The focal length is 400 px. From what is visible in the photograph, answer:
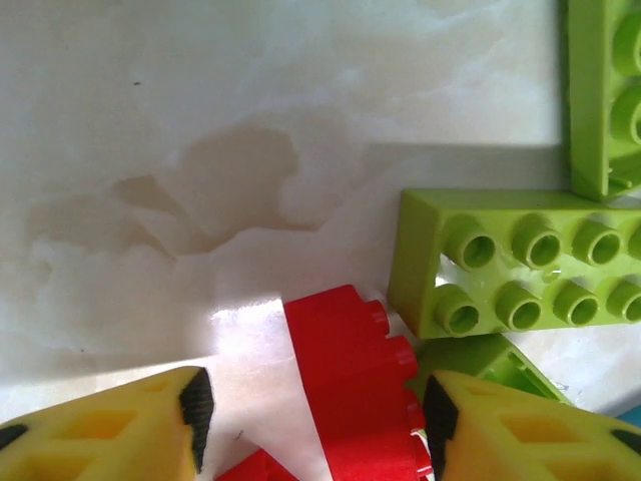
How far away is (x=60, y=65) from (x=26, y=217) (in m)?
0.032

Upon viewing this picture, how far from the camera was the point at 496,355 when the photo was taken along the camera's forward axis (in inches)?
3.80

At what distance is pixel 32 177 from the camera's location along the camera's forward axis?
8.0 cm

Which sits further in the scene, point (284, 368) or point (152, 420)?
point (284, 368)

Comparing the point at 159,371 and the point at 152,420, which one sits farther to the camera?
the point at 159,371

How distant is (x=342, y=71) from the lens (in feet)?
0.277

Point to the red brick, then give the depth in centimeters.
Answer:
(351, 391), 7.8 centimeters

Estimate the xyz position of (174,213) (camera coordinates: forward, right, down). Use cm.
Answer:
(8.9, -3.1, -0.7)

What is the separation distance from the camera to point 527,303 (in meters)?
0.092

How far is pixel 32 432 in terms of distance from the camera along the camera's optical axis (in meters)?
0.062

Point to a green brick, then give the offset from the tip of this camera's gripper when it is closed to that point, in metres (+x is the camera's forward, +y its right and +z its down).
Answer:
[481, 359], offset (0.004, 0.041, -0.005)

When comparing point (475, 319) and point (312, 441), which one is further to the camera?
point (312, 441)

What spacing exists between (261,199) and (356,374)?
0.043 m

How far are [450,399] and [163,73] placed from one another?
0.287ft

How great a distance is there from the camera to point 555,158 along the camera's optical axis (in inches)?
4.04

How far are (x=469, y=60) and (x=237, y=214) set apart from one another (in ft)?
0.208

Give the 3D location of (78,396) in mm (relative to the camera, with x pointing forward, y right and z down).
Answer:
(101, -61, 39)

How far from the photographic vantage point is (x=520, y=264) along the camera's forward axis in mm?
89

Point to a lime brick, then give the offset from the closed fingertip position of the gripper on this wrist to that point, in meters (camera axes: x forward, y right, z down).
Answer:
(521,271), offset (-0.004, 0.047, -0.028)

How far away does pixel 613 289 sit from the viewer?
97mm
